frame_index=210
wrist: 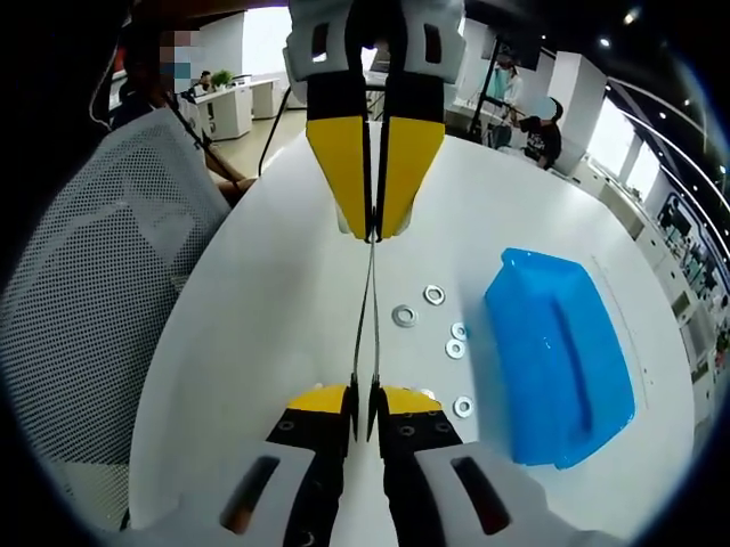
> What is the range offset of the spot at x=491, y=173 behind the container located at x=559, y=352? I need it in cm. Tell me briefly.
My estimate is 25.3 cm.
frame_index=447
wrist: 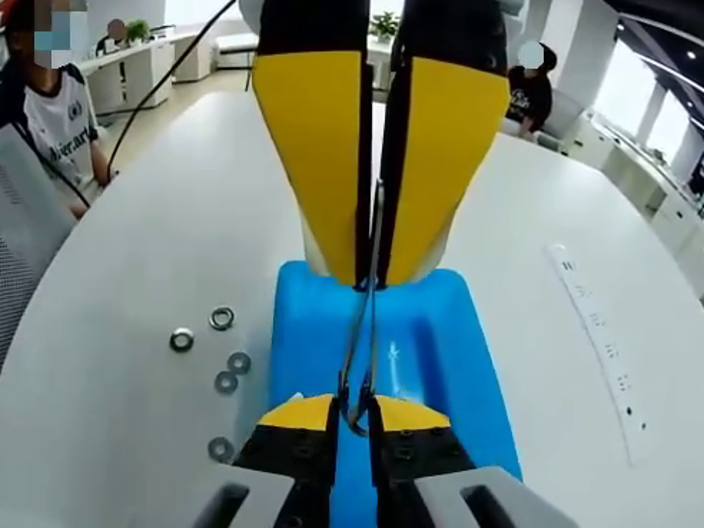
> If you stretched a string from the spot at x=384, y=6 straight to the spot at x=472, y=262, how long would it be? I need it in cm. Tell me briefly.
About 350.4 cm apart.
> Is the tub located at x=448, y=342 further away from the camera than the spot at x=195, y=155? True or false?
false
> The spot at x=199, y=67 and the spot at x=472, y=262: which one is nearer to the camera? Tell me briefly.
The spot at x=472, y=262 is the nearer one.
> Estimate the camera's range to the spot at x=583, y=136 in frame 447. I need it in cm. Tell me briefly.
226.6 cm from the camera.
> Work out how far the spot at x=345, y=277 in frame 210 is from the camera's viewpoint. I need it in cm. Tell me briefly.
It's 19.9 cm away.
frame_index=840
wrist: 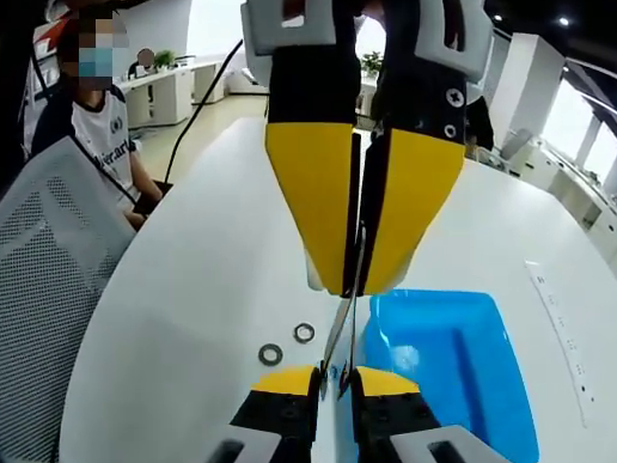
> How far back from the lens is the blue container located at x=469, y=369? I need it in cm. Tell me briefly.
Looks like 17.2 cm.
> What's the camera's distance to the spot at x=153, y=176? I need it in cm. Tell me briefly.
177.8 cm.
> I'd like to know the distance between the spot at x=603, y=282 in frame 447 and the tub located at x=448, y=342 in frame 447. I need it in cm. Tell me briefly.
roughly 29.8 cm
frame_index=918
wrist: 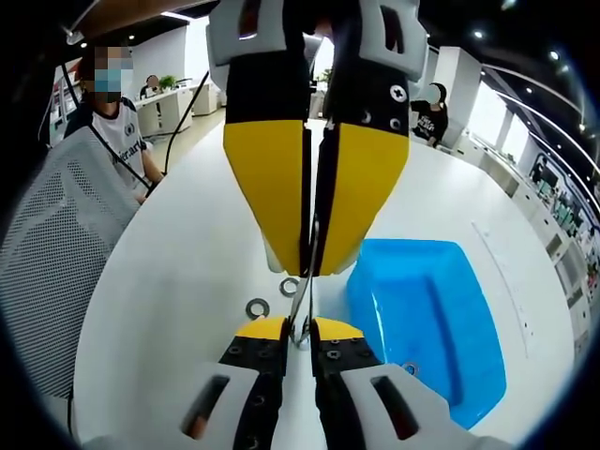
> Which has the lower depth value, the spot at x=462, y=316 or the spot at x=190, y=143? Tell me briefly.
That's the spot at x=462, y=316.
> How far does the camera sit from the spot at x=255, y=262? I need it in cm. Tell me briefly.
About 18.1 cm.
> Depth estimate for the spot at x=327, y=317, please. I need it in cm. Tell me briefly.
Estimated at 15.1 cm.
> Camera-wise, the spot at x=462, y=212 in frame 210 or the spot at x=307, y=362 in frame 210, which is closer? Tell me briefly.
The spot at x=307, y=362 in frame 210, it seems.
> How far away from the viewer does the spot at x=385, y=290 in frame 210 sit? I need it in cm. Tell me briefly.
Somewhere near 19.5 cm.
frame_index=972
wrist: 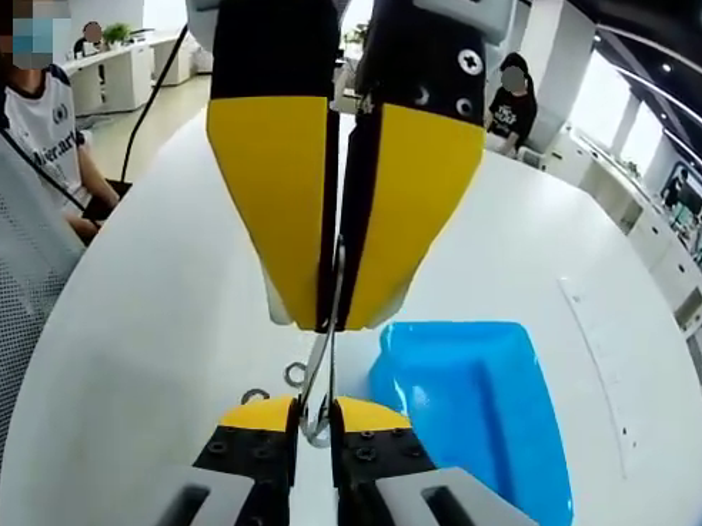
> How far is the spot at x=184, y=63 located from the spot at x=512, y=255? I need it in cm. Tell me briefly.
About 434.6 cm, straight-line.
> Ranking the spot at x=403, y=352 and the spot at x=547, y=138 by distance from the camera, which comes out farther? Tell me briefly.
The spot at x=547, y=138 is the more distant one.
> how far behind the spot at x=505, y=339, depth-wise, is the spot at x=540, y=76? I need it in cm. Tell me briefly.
Approximately 250.3 cm.
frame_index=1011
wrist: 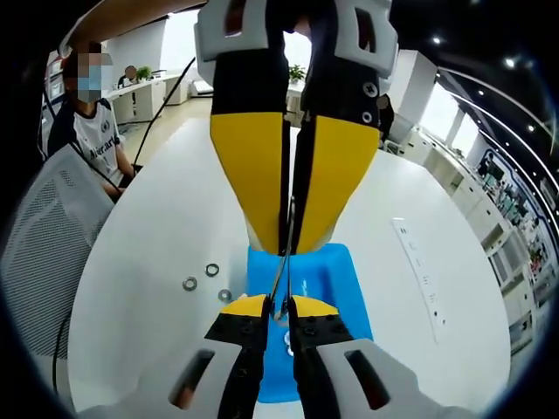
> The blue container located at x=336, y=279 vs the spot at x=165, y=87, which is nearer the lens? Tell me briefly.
Should be the blue container located at x=336, y=279.
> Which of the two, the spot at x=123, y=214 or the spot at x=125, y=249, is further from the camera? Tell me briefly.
The more distant is the spot at x=123, y=214.
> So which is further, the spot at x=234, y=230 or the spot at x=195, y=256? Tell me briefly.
The spot at x=234, y=230 is further away.
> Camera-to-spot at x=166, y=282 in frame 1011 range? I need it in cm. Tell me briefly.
Roughly 18.7 cm.
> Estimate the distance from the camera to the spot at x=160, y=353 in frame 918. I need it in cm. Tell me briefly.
It's 10.3 cm away.
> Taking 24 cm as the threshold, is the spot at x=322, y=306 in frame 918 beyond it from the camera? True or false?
false
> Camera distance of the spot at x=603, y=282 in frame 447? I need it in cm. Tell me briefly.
Estimated at 30.7 cm.
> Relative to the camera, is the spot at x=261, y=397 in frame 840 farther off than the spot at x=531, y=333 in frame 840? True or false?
false
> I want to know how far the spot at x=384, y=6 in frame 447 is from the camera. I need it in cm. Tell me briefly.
Close to 238.9 cm.
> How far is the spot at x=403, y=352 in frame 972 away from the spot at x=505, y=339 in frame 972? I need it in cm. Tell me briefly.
That's roughly 8.7 cm.
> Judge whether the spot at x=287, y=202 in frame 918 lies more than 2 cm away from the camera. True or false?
true
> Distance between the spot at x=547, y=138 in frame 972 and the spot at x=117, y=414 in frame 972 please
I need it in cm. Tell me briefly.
Straight line: 248.3 cm.
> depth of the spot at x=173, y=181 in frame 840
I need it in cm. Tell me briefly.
Looks like 172.2 cm.
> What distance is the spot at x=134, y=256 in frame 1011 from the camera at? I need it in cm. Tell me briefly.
19.5 cm.
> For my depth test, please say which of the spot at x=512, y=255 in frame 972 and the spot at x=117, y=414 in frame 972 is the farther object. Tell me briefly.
Farther: the spot at x=512, y=255 in frame 972
